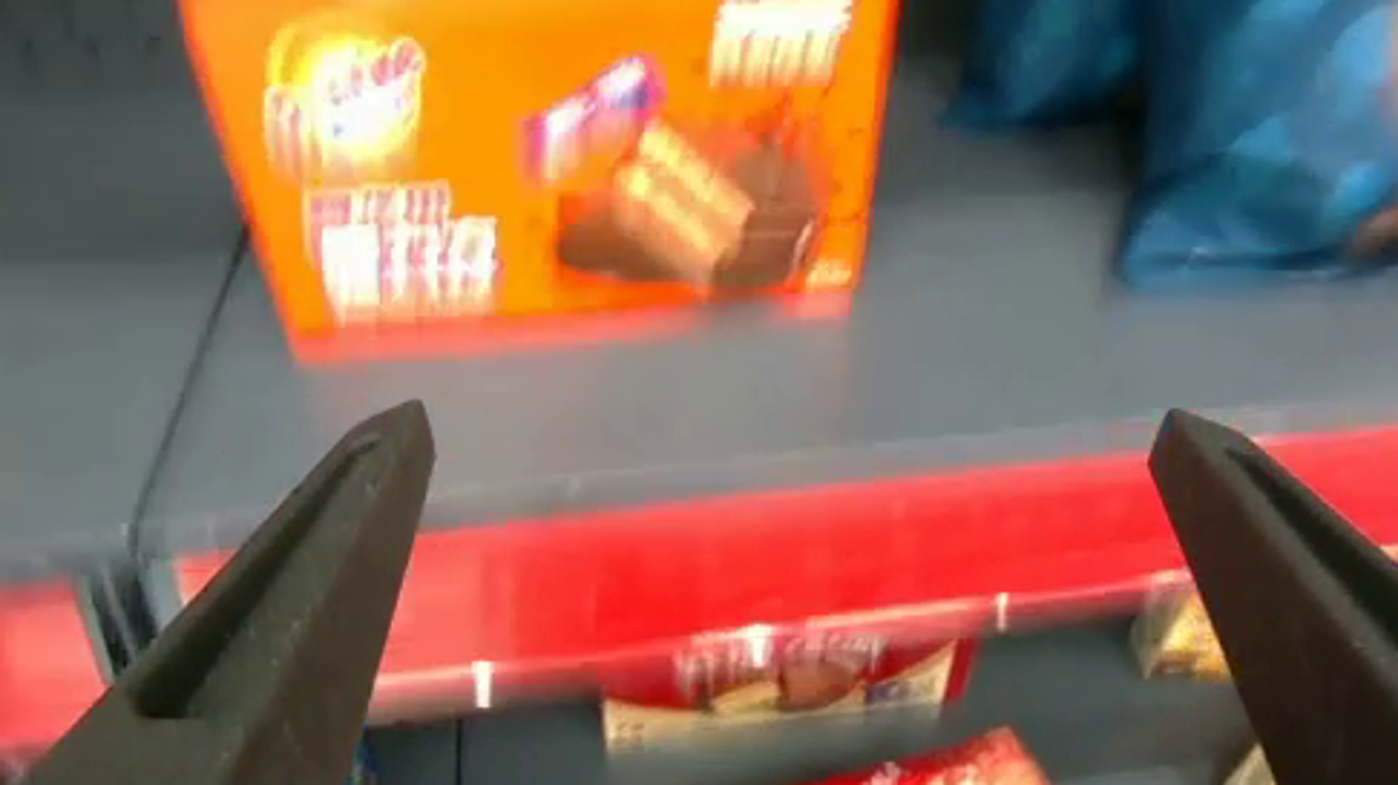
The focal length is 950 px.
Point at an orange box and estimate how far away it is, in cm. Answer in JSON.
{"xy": [547, 130], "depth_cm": 26.3}
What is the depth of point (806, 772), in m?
0.64
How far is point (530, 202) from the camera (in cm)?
27.5
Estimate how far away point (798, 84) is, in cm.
27.5
